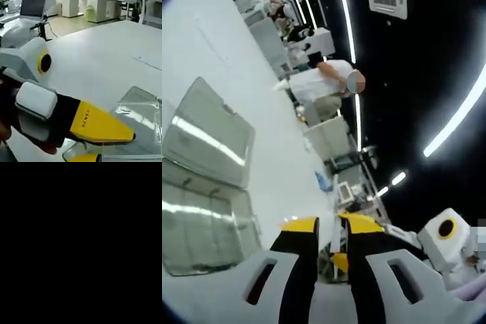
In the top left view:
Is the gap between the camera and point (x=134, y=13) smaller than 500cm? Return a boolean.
true
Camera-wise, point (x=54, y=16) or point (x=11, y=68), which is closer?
point (x=11, y=68)
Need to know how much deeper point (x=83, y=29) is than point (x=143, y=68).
288.4cm
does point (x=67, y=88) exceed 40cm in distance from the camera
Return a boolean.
true
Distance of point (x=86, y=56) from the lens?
66.2cm
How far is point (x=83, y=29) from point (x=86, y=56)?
299.7cm
